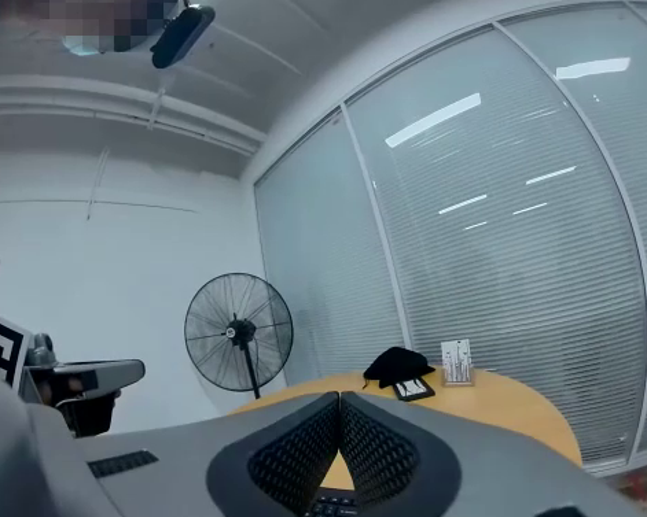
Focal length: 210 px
How far is the surface at (348, 358) from me, looking through this camera (meters)? Number only. Answer: 1.091
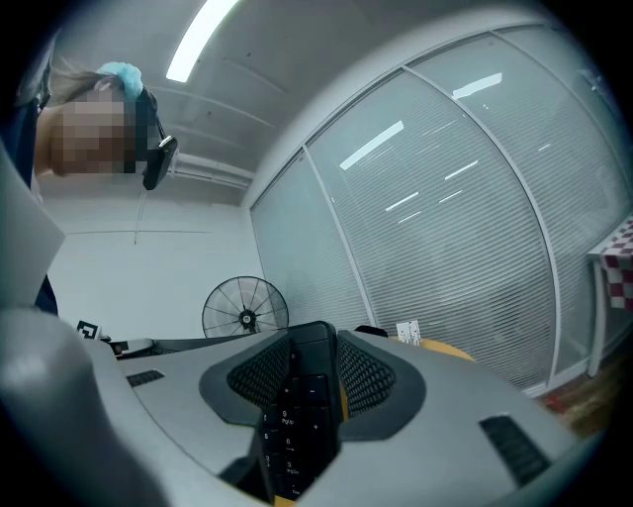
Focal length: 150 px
How far is the surface at (219, 252) from me, looking through this camera (meters)? Number only. Answer: 1.505
